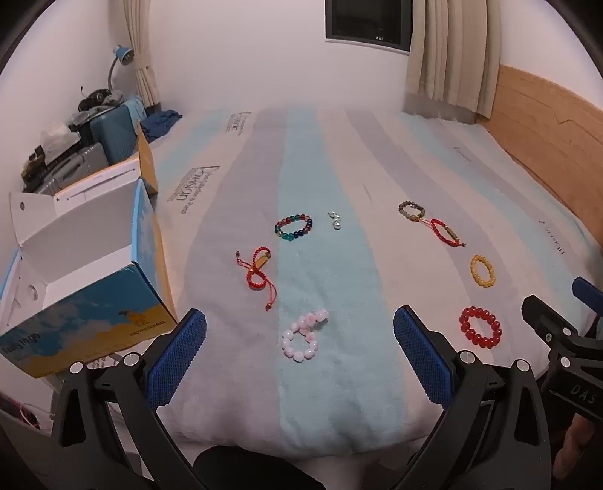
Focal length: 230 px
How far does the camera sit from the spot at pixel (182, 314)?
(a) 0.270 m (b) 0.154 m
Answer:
(a)
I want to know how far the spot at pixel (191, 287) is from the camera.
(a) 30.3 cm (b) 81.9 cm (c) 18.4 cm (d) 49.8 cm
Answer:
(a)
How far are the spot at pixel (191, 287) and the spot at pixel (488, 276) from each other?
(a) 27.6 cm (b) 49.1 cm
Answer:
(b)
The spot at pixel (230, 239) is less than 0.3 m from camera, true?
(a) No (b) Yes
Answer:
(a)
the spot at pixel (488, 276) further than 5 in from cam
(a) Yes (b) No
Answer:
(a)
